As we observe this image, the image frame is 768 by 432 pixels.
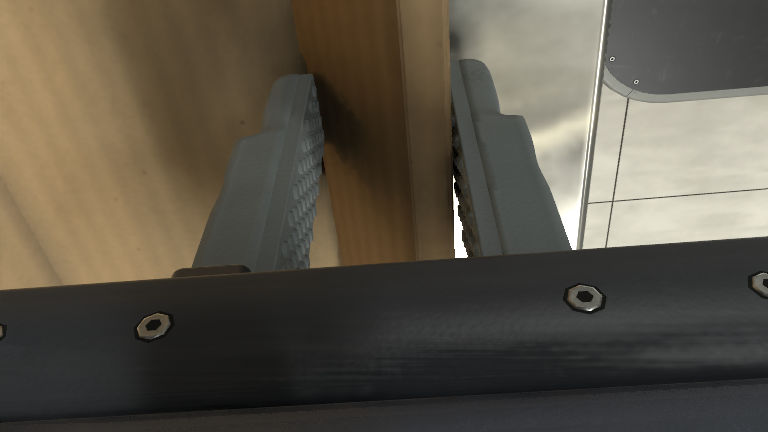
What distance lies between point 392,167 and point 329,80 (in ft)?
0.098

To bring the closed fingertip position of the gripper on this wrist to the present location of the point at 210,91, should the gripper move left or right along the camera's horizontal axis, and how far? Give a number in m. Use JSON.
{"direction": "left", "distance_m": 0.047}

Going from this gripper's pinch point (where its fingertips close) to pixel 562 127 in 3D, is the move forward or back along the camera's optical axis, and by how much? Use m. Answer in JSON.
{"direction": "forward", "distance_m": 0.020}

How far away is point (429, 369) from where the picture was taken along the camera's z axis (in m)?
0.066

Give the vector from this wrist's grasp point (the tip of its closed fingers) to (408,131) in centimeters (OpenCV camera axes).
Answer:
(0.5, 1.3, -3.9)

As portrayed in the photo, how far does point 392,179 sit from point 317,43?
0.038 metres

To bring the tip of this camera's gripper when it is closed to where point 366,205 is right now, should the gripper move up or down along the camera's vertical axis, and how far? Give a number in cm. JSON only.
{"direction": "down", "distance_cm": 2.7}

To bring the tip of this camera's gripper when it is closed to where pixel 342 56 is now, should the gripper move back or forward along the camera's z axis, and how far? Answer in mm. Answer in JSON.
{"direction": "back", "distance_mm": 25}

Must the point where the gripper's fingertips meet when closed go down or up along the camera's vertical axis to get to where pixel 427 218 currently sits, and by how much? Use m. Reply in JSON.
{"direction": "down", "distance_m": 0.030}

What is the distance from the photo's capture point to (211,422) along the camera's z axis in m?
0.063

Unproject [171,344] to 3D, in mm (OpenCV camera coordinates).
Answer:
(-24, 15, 72)

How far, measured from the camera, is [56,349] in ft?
0.239

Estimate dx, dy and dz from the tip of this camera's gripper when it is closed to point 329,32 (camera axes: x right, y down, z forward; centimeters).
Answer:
(-1.1, -1.1, -2.4)

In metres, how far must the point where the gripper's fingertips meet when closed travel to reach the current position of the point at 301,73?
0.024

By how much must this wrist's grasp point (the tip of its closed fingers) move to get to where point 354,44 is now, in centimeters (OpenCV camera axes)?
(-0.6, -0.6, -3.4)

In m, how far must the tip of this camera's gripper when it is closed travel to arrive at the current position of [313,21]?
0.028

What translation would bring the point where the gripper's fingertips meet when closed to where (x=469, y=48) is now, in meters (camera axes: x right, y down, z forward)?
(0.023, -0.015, 0.005)

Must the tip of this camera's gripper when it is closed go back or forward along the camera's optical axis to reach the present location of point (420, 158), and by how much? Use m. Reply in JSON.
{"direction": "back", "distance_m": 0.036}

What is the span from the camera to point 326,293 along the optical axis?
76mm

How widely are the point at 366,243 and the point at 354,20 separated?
0.218 ft
